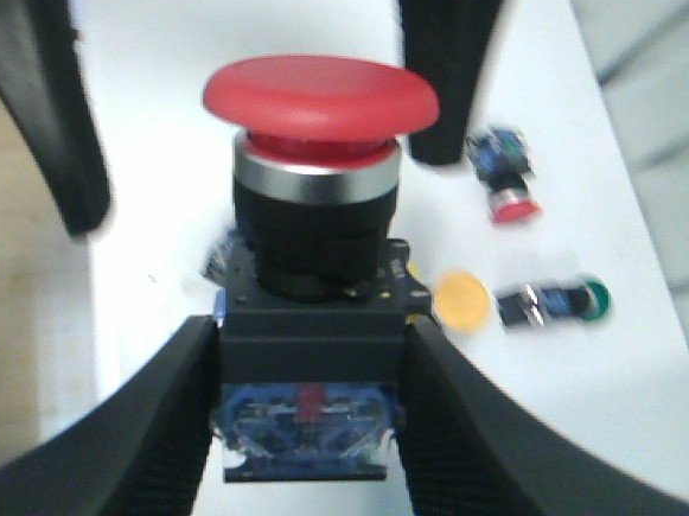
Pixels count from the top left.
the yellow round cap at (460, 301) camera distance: 40 cm.
